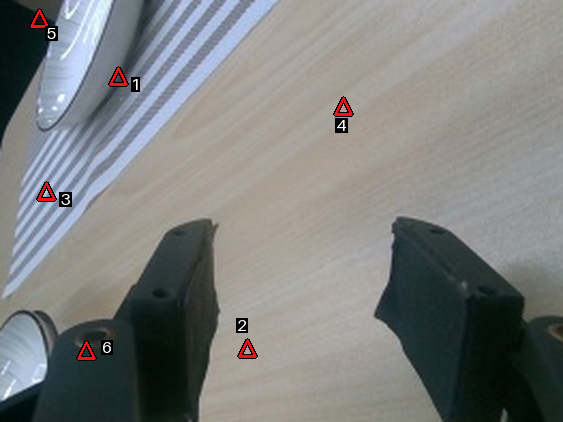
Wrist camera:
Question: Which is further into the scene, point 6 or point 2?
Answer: In terms of distance to the camera, between point 6 and point 2 the larger belongs to point 2.

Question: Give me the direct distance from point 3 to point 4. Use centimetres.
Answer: The direct distance between point 3 and point 4 works out to 38 cm.

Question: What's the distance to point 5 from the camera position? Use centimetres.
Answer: From where the picture was taken, point 5 is about 137 cm away.

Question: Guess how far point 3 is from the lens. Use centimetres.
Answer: Seen from the camera, point 3 lies at a depth of 45 cm.

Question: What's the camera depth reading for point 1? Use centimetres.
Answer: Point 1 lies at roughly 34 cm from the camera.

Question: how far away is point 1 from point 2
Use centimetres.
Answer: The 3D distance between point 2 and point 1 comes to 24 cm.

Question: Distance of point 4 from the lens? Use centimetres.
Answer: The z-distance from the camera to point 4 is 17 cm.

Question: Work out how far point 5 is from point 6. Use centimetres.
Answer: As the crow flies, point 5 to point 6 is 160 cm.

